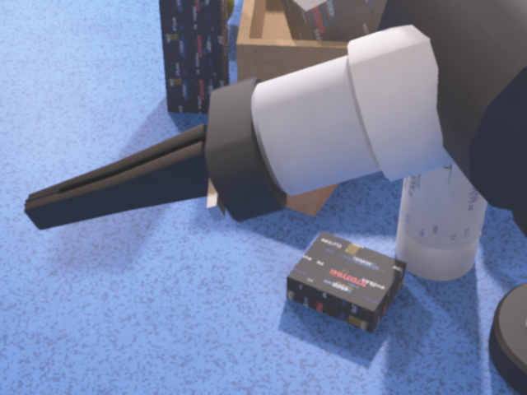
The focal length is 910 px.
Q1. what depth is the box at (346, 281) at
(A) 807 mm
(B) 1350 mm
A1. A

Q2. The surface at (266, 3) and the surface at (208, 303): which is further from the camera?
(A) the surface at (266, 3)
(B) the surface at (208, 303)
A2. A

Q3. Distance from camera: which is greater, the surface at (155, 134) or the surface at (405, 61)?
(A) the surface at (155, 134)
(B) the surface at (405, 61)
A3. A

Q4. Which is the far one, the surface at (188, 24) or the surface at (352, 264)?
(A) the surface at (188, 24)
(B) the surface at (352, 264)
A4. A

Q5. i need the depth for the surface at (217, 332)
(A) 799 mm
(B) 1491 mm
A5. A

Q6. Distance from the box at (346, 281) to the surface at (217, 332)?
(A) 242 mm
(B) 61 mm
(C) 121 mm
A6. C

